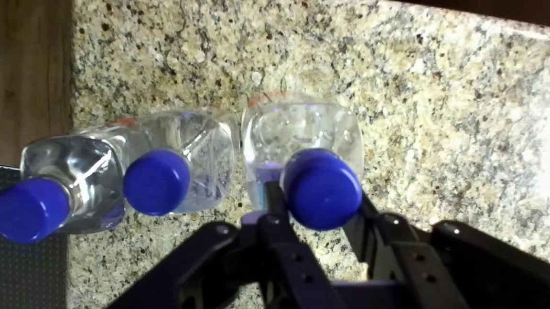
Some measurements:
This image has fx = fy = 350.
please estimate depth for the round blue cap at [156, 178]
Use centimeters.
Approx. 16.3 centimeters
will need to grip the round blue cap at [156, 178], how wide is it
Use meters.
Approx. 0.030 meters
